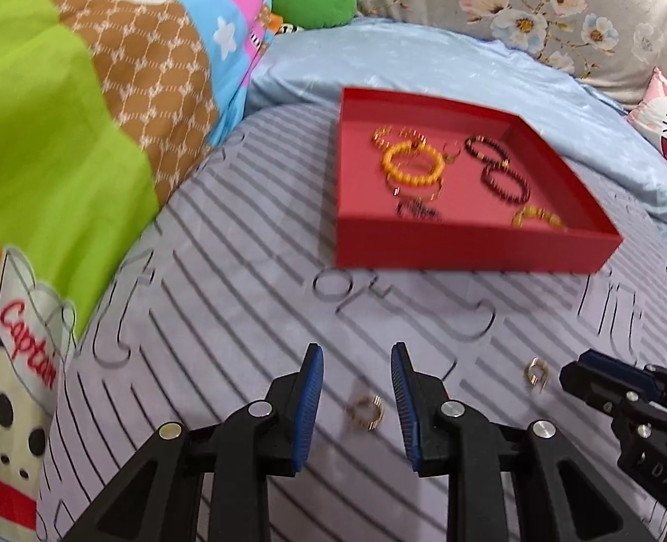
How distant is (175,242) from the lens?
21.5cm

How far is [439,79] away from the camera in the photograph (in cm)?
41.1

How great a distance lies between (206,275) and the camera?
0.650 ft

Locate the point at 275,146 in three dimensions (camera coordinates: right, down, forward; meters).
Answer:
(-0.064, -0.134, 0.308)

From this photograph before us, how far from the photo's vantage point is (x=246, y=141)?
12.39 inches

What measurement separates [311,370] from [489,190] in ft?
0.868

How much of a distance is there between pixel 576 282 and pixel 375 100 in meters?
0.294

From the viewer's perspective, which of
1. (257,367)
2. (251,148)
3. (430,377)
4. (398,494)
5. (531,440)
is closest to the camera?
(531,440)

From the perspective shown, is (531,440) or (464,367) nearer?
(531,440)

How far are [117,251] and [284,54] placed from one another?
0.463 m

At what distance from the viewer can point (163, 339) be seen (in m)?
0.167

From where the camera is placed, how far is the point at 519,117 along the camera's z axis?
0.312 m

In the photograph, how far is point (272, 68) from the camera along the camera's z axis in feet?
1.285

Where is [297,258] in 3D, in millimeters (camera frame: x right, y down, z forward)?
(-25, -9, 210)

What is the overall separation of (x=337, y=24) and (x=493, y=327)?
0.986 meters

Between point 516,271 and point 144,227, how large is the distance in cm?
31.1

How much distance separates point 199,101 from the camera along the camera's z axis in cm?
27.4

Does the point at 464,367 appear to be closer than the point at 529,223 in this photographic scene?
Yes

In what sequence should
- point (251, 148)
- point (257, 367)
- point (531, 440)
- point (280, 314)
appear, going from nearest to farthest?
point (531, 440)
point (257, 367)
point (280, 314)
point (251, 148)

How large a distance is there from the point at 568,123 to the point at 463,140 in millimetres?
289

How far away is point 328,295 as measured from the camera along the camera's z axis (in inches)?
7.56

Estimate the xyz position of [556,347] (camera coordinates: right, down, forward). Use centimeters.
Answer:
(15.5, 5.4, 16.7)
